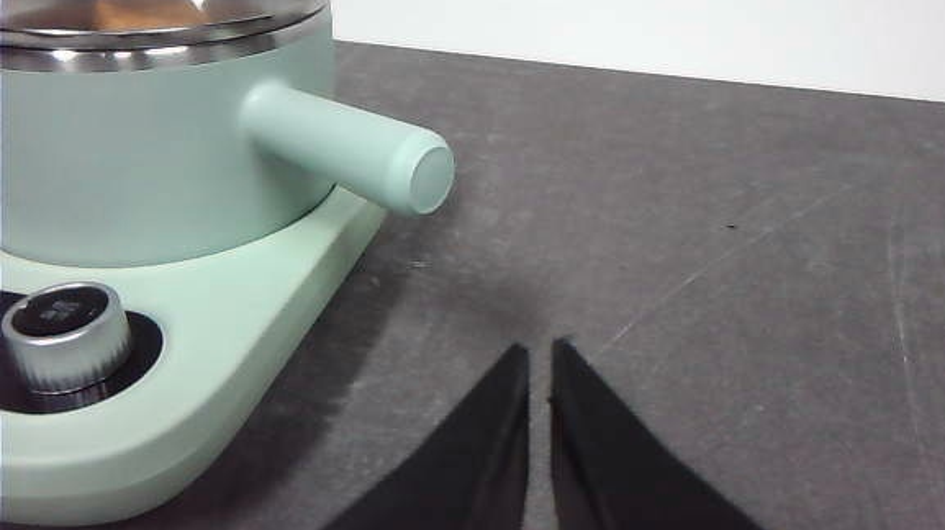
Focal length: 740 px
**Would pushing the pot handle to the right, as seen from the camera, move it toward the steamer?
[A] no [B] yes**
[A] no

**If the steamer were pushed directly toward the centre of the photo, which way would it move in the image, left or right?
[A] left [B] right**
[B] right

